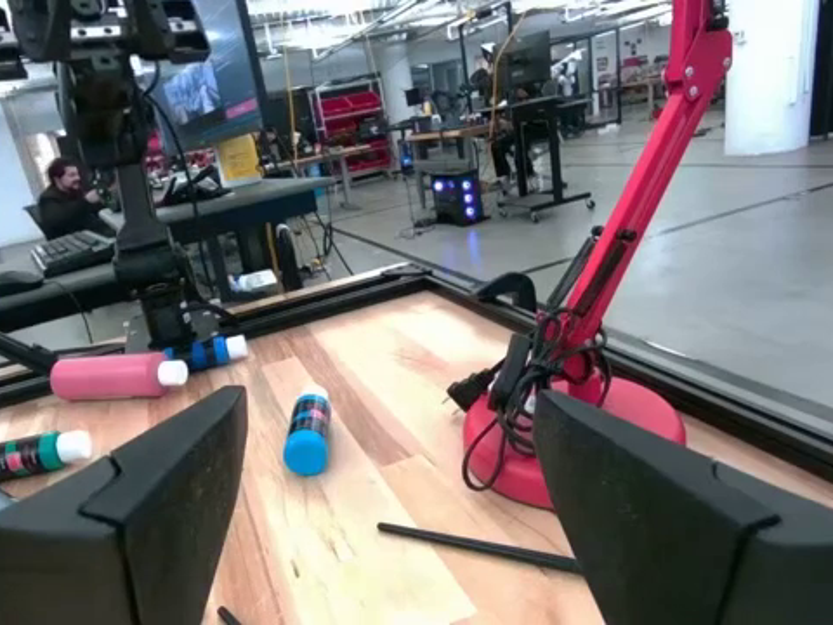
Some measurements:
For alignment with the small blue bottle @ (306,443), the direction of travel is left.
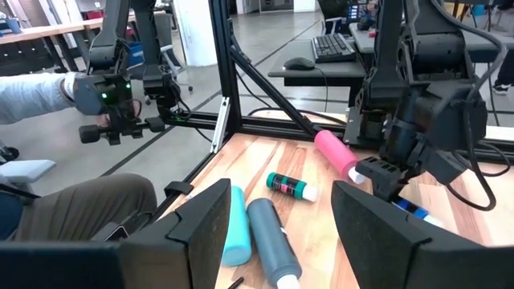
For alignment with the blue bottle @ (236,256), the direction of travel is left.
